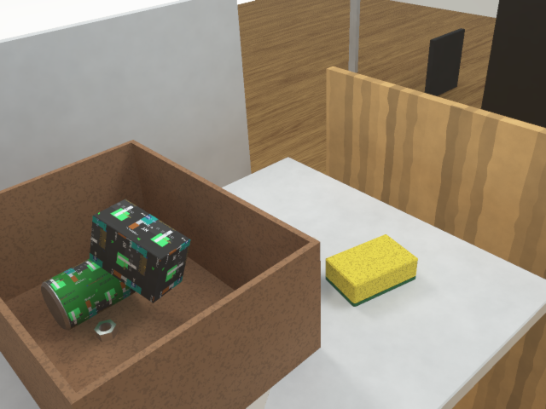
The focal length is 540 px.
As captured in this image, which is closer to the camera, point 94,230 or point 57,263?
point 94,230

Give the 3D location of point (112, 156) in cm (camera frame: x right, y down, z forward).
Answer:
(-24.8, -7.4, 83.5)

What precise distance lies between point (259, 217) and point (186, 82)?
1.712 feet

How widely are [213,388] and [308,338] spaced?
0.148m

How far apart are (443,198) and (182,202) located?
51.7 cm

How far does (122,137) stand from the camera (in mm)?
1040

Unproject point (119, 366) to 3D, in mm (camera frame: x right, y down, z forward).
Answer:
(-133, 141, 471)

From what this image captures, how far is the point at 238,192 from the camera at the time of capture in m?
1.038

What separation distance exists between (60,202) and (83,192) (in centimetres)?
3.6

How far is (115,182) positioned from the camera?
2.810 ft

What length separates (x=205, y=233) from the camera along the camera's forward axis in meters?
0.791

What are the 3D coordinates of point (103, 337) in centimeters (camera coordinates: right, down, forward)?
(-22.5, 17.7, 71.9)

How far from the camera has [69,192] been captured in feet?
2.648

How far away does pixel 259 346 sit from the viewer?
23.63 inches

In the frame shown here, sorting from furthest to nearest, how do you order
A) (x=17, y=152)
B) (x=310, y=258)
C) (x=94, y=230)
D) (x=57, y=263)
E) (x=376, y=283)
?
1. (x=17, y=152)
2. (x=57, y=263)
3. (x=376, y=283)
4. (x=94, y=230)
5. (x=310, y=258)

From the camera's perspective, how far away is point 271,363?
2.069ft

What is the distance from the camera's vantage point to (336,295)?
782 mm

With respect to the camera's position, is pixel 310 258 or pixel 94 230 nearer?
pixel 310 258

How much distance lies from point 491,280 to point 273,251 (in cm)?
34.5

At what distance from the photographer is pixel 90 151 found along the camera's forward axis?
1.006 meters

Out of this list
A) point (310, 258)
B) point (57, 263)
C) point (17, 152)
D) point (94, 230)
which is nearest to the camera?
point (310, 258)

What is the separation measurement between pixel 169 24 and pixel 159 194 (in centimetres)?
36.2
